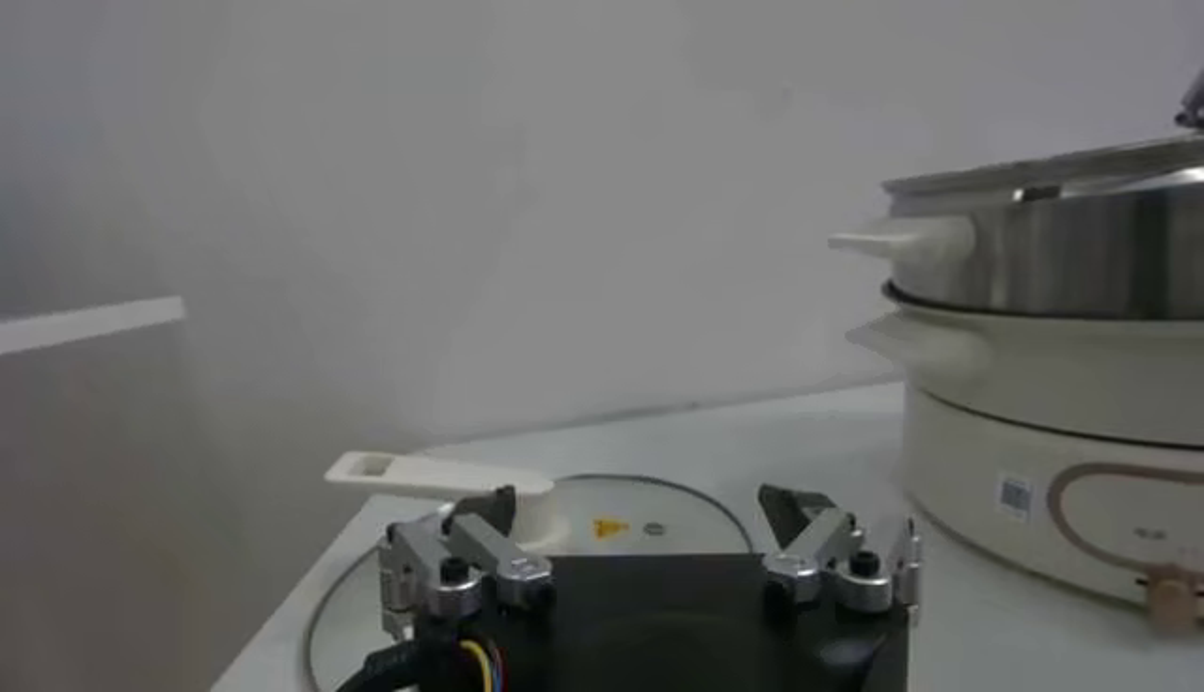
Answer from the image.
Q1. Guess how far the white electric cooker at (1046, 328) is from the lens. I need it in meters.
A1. 0.28

